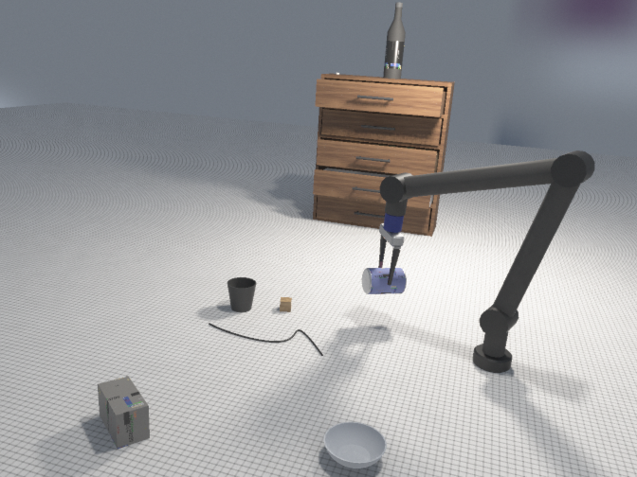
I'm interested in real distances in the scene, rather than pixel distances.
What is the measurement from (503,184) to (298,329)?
66.3 cm

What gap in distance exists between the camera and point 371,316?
167.6cm

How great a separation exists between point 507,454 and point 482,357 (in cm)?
32.7

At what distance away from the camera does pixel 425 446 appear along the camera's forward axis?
1126 millimetres

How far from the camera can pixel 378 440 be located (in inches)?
43.11

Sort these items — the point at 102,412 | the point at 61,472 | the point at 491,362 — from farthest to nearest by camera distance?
the point at 491,362
the point at 102,412
the point at 61,472

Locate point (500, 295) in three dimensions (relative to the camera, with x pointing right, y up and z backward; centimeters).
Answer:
(44.3, -14.0, -137.4)

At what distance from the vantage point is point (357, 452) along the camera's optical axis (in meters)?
1.089

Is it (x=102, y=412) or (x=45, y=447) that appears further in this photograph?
(x=102, y=412)

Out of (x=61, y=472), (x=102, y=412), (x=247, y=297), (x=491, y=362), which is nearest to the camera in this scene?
(x=61, y=472)

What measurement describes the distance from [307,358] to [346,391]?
0.166 meters

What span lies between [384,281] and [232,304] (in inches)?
17.56

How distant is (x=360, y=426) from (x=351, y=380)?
0.216m

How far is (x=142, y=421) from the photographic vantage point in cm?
107.7

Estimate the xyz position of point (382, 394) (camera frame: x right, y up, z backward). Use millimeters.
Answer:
(146, -357, -1291)

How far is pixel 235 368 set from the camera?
1357mm

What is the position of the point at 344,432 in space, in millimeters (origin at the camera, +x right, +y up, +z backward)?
(52, -386, -1119)

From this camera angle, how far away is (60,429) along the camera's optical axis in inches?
43.58

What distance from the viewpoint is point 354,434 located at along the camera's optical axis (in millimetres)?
1121

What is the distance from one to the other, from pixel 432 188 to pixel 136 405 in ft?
2.776

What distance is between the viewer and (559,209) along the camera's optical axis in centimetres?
124.9

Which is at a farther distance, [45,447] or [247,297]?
[247,297]
